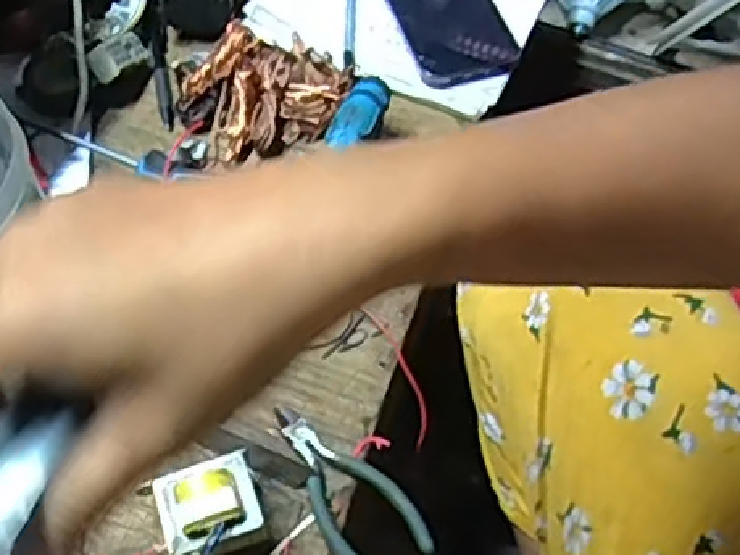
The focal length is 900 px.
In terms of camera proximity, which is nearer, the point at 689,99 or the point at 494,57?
the point at 689,99

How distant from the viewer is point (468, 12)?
0.712m

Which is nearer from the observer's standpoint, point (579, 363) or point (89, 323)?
point (89, 323)

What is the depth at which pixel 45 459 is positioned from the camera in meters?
0.230

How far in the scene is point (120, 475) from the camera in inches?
8.99

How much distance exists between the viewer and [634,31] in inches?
38.41

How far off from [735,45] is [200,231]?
2.628ft

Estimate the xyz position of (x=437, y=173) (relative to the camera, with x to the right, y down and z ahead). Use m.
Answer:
(0.018, -0.028, 0.243)

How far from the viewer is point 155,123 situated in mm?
662

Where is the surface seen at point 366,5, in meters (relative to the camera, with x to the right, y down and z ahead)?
(-0.003, -0.223, 0.721)

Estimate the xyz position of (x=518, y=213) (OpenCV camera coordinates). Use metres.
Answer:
(0.040, -0.018, 0.250)

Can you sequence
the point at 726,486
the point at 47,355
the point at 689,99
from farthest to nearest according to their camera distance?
the point at 726,486 > the point at 689,99 > the point at 47,355

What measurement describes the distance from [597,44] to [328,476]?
575 millimetres

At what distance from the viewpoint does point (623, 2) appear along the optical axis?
0.938 m

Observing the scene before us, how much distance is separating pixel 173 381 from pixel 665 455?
0.336 meters

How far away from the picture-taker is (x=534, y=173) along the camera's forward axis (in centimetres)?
25.8

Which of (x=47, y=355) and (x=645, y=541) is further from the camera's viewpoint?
(x=645, y=541)

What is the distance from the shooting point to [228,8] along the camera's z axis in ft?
2.219

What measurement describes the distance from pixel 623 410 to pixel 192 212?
32.7cm

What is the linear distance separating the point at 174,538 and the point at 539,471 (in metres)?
0.206

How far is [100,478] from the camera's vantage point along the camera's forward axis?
0.228 meters

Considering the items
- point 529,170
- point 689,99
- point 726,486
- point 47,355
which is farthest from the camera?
point 726,486

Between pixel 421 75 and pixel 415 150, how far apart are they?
0.440 m
